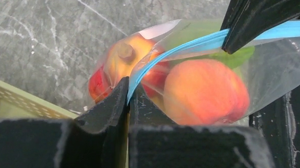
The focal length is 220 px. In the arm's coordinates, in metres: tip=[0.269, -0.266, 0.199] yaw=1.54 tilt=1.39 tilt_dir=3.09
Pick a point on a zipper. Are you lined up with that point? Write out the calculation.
Zipper: pixel (184, 48)
Where the gripper would land, going straight down: (116, 131)
Gap right in the picture ≈ 0.033 m
Gap up in the picture ≈ 0.021 m
Picture right, in the arm's axes = (cos(yaw), sin(yaw)) = (cos(1.54), sin(1.54)) = (0.031, 1.000)
Picture up, in the arm's axes = (-sin(yaw), cos(yaw)) = (-1.000, 0.031)
Move = gap right × picture right + gap up × picture up = 0.033 × (0.031, 1.000) + 0.021 × (-1.000, 0.031) = (-0.020, 0.034) m
New position = tip + move = (0.269, -0.266) + (-0.020, 0.034) = (0.249, -0.232) m
Distance to move = √((-0.020)² + 0.034²) = 0.039 m
Lined up (within 0.02 m)? 0.039 ≥ 0.02, so no
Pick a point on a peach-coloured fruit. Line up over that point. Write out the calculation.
Peach-coloured fruit: pixel (205, 91)
Where the gripper would land, going straight down: (116, 131)
Gap right in the picture ≈ 0.062 m
Gap up in the picture ≈ 0.005 m
Picture right, in the arm's axes = (cos(yaw), sin(yaw)) = (cos(1.54), sin(1.54)) = (0.031, 1.000)
Picture up, in the arm's axes = (-sin(yaw), cos(yaw)) = (-1.000, 0.031)
Move = gap right × picture right + gap up × picture up = 0.062 × (0.031, 1.000) + 0.005 × (-1.000, 0.031) = (-0.003, 0.062) m
New position = tip + move = (0.269, -0.266) + (-0.003, 0.062) = (0.266, -0.204) m
Distance to move = √((-0.003)² + 0.062²) = 0.062 m
Lined up already (within 0.02 m)? 0.062 ≥ 0.02, so no
